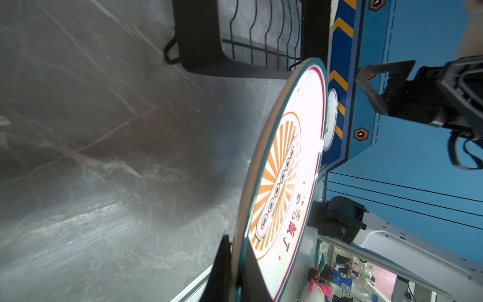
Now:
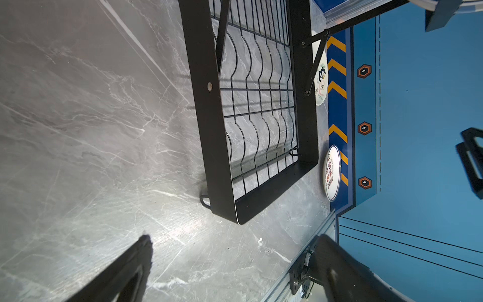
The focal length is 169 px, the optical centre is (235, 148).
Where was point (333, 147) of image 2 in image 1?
[332, 91]
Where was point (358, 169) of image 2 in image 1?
[355, 120]
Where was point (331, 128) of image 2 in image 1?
[331, 74]
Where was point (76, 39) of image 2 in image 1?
out of view
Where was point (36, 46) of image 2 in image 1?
out of view
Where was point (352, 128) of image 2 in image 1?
[354, 74]
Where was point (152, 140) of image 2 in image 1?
out of view
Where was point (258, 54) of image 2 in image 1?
out of view
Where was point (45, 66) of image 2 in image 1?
out of view
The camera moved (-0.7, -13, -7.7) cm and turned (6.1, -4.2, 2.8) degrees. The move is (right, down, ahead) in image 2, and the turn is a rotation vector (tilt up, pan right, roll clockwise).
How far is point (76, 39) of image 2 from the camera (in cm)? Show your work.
Match in image 1: out of view, so can't triangulate
Depth by eye ≈ 15.3 cm
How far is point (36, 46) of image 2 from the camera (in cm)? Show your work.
Match in image 1: out of view, so can't triangulate
Depth by eye ≈ 13.6 cm
